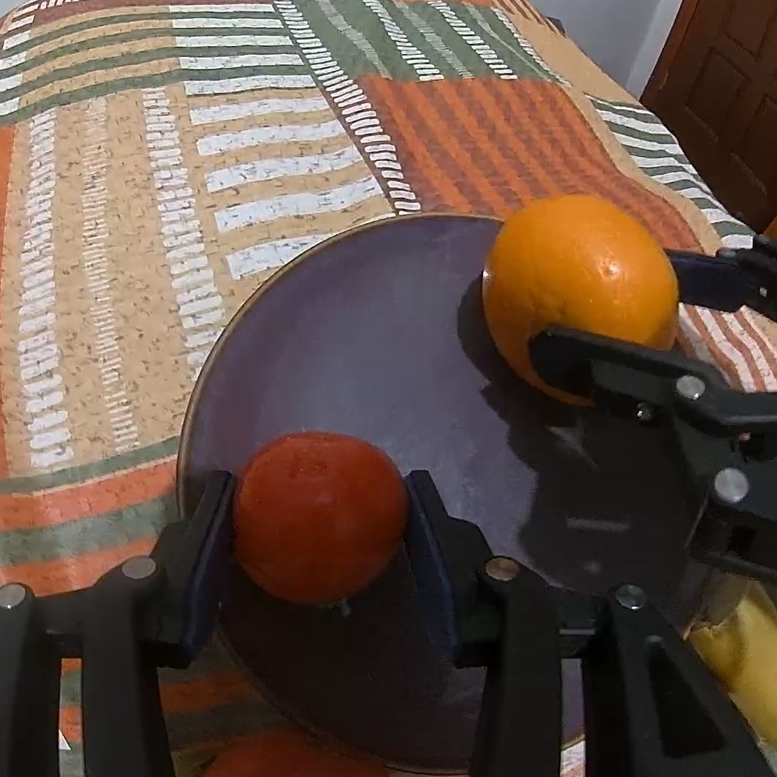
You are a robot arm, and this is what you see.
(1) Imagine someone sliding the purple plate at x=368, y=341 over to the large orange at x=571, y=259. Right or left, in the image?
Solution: right
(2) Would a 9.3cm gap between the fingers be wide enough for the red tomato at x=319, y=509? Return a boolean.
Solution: True
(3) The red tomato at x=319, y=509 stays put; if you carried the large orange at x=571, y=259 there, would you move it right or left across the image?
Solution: left
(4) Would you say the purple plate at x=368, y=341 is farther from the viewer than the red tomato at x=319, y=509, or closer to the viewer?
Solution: farther
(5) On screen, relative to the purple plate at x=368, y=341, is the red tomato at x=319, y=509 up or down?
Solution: down
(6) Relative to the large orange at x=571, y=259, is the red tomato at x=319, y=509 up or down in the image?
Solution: down
